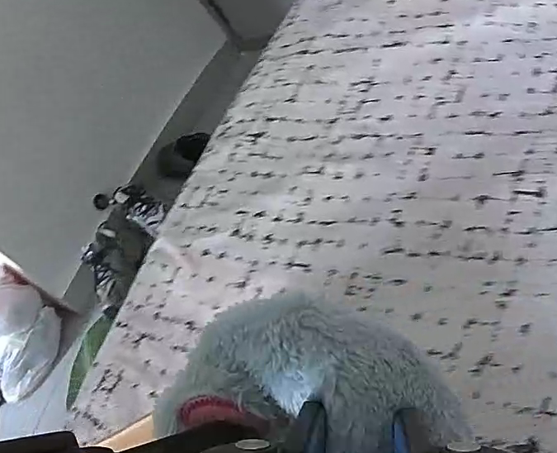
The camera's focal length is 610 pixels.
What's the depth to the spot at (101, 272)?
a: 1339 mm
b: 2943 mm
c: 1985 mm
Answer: a
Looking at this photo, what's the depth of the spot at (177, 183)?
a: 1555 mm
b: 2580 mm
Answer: a
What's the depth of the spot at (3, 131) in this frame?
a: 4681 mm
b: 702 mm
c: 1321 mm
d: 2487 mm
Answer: c
